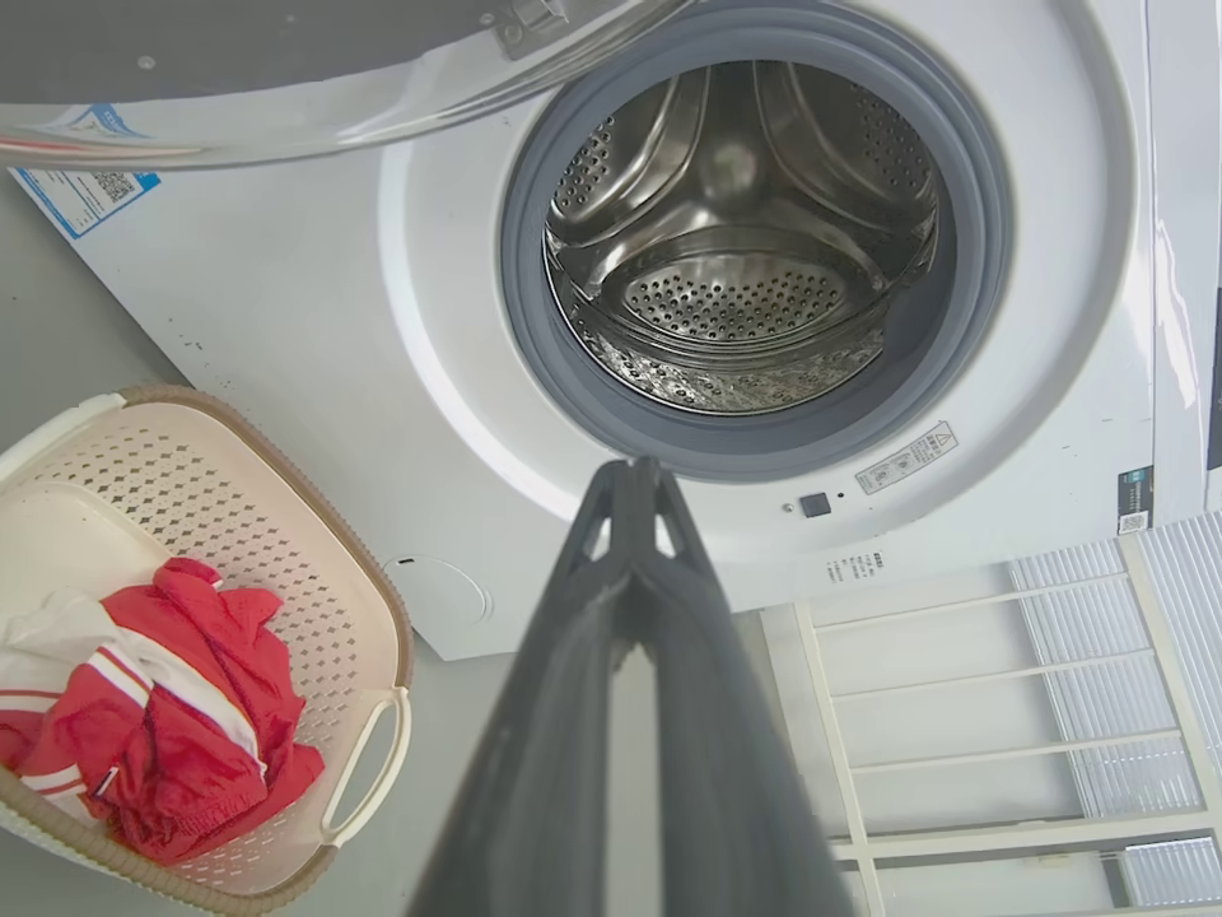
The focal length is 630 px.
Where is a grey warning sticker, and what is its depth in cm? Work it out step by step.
Location: (934, 443)
Edge pixels: (862, 487), (952, 432)
Apparent span = √((952 - 862)² + (487 - 432)²) = 105 px
Actual span ≈ 8.3 cm
Distance = focal length × actual span / apparent span = 630 × 8.3 / 105 = 49.8 cm
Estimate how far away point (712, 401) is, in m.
0.56
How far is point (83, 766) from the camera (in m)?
0.34
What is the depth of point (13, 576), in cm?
39.3
